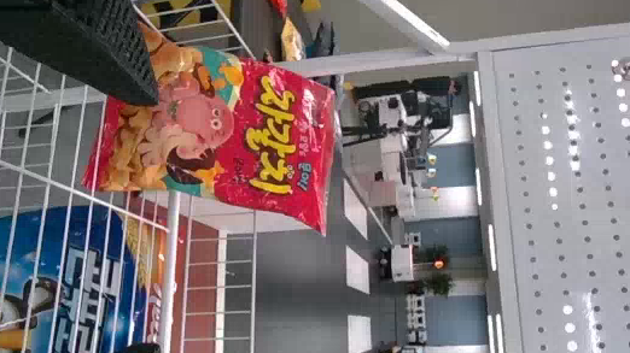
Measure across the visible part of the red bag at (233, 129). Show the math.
Real span: about 22.8 cm
Endpoints: (107, 105), (332, 148)
Apparent span = sqrt((332 - 107)^2 + (148 - 105)^2) = 229 px
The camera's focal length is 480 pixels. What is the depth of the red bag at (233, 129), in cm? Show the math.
Distance = focal length * real span / apparent span = 480 * 22.8 / 229 = 47.8 cm
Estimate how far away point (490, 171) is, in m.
0.469
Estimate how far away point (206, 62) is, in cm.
45.8
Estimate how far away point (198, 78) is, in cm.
45.0
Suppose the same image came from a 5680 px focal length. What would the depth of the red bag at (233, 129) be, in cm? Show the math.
Distance = focal length * real span / apparent span = 5680 * 22.8 / 229 = 565.5 cm
